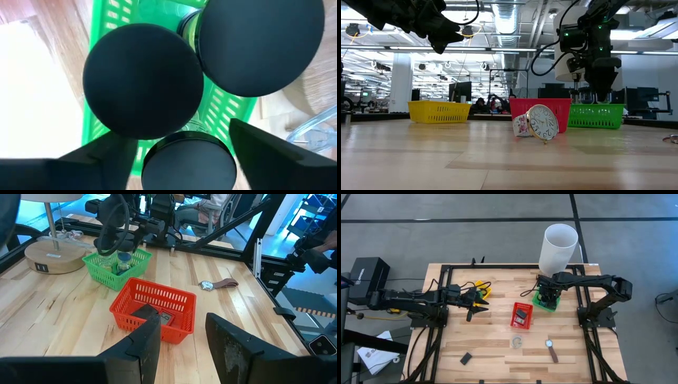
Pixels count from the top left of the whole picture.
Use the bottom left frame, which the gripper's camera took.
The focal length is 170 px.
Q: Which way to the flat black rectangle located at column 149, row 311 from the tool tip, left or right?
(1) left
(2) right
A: 1
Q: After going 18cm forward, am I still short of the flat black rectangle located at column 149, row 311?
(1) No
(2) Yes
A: 2
